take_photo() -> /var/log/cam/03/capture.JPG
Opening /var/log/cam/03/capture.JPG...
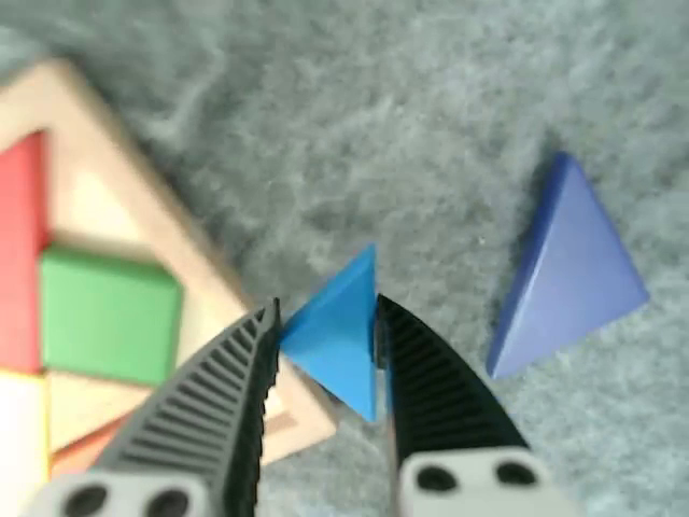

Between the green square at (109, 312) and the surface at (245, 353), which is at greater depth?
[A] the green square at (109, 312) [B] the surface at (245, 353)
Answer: A
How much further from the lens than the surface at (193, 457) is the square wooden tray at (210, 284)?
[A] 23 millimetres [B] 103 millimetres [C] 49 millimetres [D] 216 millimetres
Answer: C
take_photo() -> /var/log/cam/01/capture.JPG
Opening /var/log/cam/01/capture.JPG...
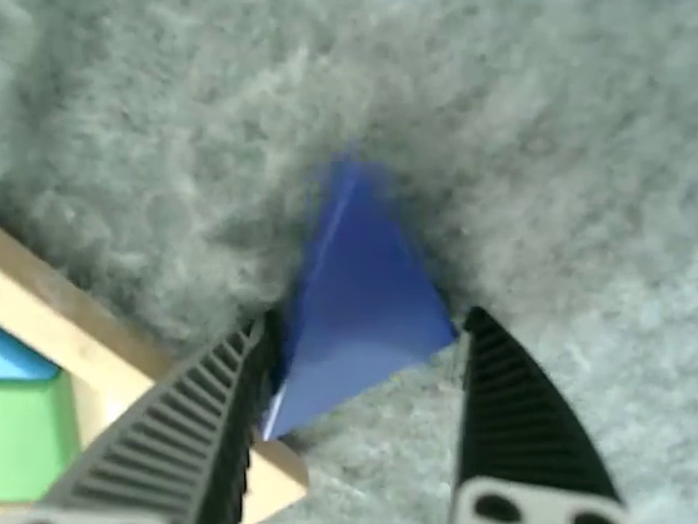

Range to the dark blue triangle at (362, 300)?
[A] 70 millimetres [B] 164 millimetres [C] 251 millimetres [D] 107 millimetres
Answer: D
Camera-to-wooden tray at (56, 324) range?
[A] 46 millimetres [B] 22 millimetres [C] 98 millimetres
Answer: C
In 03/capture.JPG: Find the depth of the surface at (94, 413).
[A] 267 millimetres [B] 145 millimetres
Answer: B
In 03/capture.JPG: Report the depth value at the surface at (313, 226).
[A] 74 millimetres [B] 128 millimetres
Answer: B
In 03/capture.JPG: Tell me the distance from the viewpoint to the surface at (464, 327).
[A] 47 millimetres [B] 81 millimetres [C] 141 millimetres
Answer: C
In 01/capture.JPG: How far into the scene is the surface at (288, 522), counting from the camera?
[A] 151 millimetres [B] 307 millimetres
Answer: A
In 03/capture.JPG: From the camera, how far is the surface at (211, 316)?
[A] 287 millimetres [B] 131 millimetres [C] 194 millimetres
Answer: B
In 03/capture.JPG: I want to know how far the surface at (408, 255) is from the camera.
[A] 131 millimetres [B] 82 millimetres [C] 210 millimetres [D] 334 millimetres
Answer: A
